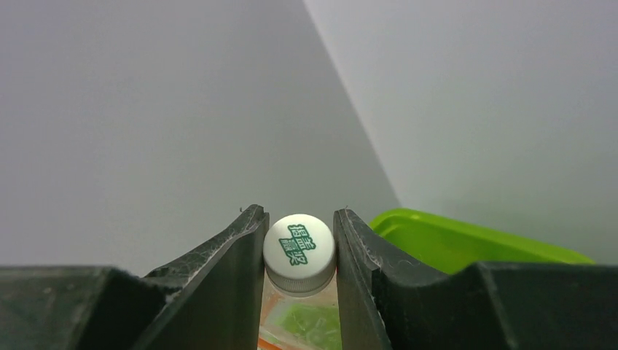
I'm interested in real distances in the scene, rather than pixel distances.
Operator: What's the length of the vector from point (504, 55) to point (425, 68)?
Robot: roughly 109 millimetres
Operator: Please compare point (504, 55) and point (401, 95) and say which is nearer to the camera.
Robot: point (504, 55)
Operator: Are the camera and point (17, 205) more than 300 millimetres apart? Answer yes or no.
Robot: yes
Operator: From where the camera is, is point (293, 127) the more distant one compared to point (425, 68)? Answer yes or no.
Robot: yes
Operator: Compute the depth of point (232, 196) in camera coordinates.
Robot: roughly 538 millimetres
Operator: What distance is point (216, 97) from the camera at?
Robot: roughly 498 millimetres
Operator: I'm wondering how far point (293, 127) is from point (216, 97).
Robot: roughly 141 millimetres
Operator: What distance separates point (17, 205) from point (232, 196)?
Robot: roughly 284 millimetres
